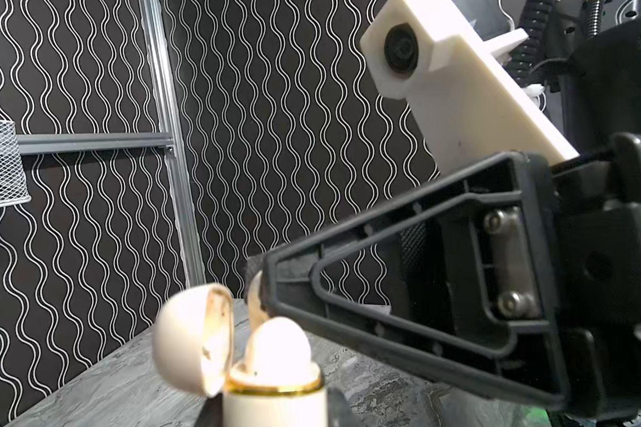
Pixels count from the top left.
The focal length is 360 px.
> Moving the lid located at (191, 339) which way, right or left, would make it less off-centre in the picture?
right
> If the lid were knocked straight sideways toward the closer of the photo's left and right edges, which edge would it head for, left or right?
left
